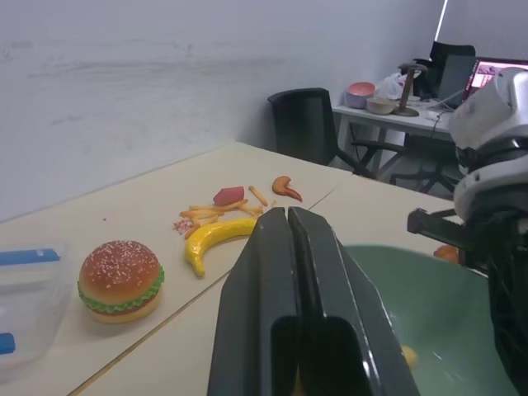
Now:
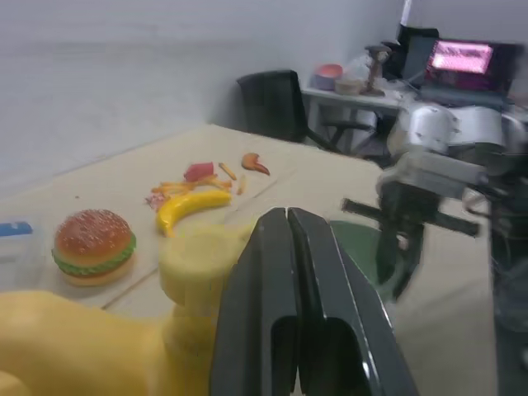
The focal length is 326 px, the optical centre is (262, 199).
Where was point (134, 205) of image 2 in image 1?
[162, 230]
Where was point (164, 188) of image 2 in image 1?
[193, 213]
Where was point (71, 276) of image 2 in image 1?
[95, 313]
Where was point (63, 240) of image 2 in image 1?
[89, 275]
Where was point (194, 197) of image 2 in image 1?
[224, 226]
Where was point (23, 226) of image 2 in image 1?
[49, 253]
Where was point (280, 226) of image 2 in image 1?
on the gripper
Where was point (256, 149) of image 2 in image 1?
[286, 172]
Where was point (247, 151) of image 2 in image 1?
[279, 174]
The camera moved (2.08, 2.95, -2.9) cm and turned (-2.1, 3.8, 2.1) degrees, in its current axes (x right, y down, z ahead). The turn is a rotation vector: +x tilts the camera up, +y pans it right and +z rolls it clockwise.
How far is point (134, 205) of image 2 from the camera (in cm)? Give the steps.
Same point in image 1: (162, 230)
Lens distortion: small
Corrected for the turn = (162, 230) rotated by (2.1, -3.8, -2.1) degrees = (139, 223)
Disparity in y = 223 - 205 = 18 px
Pixels from centre = 223 - 199 = 24 px
Depth = (focal length × move down - pixels from centre × move ahead) / disparity = (326 × 2.95 - 24 × (-2.9)) / 18 = (961.7 - (-69.6)) / 18 = 1031.3 / 18 = 57.3 cm
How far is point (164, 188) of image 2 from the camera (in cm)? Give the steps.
Same point in image 1: (193, 213)
Lens distortion: small
Corrected for the turn = (193, 213) rotated by (2.1, -3.8, -2.1) degrees = (170, 204)
Disparity in y = 204 - 188 = 16 px
Pixels from centre = 204 - 199 = 5 px
Depth = (focal length × move down - pixels from centre × move ahead) / disparity = (326 × 2.95 - 5 × (-2.9)) / 16 = (961.7 - (-14.5)) / 16 = 976.2 / 16 = 61.0 cm
